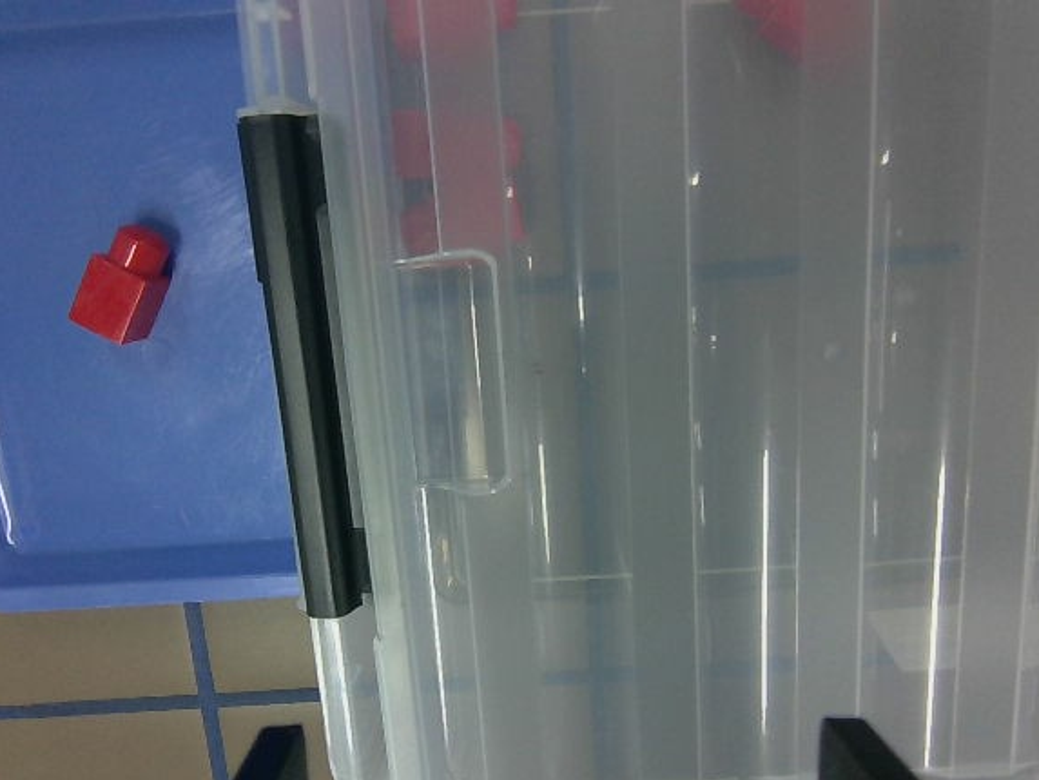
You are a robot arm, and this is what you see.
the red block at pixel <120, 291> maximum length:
6.1 centimetres
